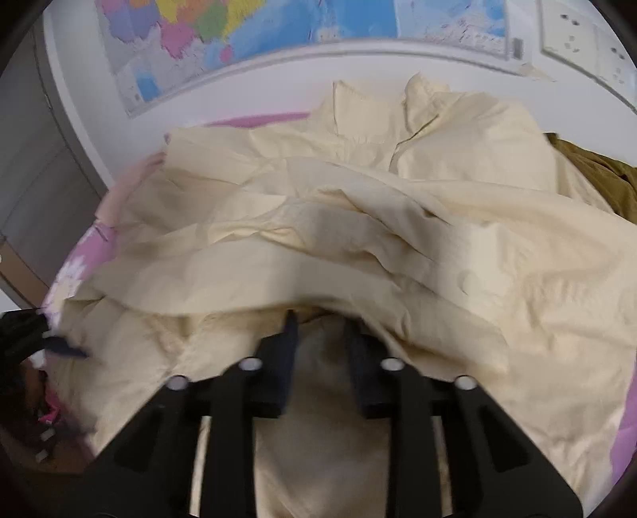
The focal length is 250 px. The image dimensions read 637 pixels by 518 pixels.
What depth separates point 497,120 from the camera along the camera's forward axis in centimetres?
13.5

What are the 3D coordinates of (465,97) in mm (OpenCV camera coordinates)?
(123, -136, 148)

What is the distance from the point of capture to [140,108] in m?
0.478

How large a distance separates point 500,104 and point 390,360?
0.686 feet

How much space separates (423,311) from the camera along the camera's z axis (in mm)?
119

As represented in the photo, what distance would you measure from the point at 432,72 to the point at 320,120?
0.166 m

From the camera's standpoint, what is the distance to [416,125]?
20.7 cm

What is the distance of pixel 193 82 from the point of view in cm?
36.7

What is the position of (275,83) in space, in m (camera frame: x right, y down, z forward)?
(-0.076, -0.290, 0.328)

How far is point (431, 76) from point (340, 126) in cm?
14.5

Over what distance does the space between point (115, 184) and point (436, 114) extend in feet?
1.825

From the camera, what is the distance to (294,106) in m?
0.352

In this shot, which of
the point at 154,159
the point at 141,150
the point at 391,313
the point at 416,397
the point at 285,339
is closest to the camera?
the point at 416,397

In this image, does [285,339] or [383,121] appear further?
[383,121]

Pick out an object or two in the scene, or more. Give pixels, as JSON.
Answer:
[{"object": "olive-brown garment", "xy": [596, 175]}]

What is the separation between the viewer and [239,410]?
56 millimetres

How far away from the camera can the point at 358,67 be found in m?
0.261

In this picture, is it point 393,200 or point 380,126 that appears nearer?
point 393,200
